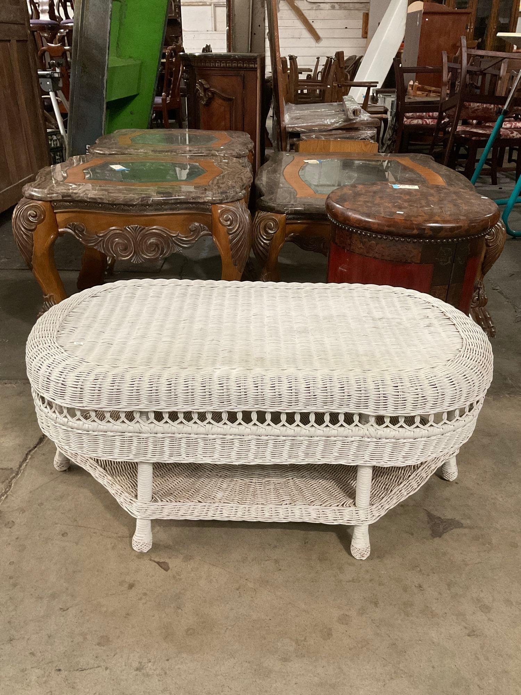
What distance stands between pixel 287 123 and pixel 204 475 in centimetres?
295

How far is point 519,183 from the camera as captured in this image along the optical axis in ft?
11.6

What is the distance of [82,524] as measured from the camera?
1.41 m

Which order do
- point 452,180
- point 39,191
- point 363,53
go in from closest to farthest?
1. point 39,191
2. point 452,180
3. point 363,53

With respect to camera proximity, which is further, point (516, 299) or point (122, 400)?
point (516, 299)

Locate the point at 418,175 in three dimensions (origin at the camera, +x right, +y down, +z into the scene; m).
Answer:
(0.69, -0.75, 2.40)

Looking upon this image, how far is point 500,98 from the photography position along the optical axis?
3.98 m

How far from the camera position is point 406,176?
239 cm

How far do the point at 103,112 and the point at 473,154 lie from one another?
10.3 feet

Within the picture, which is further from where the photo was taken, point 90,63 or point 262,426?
point 90,63

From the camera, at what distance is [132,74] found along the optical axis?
378cm

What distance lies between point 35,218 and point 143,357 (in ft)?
3.47

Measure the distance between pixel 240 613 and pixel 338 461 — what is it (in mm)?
390

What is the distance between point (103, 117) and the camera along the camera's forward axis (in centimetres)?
314

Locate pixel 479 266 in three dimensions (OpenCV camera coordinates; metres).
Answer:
(0.75, -0.28, 1.89)

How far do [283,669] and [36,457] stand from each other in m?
0.97

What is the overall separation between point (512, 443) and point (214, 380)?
1.12m

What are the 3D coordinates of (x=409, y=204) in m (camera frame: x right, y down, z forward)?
(0.48, -0.46, 1.77)

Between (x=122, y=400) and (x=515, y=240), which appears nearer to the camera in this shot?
(x=122, y=400)

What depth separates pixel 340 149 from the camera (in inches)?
133

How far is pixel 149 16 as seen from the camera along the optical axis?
12.5 ft

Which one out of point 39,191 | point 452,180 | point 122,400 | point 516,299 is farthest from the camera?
point 516,299

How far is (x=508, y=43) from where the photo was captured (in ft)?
27.1
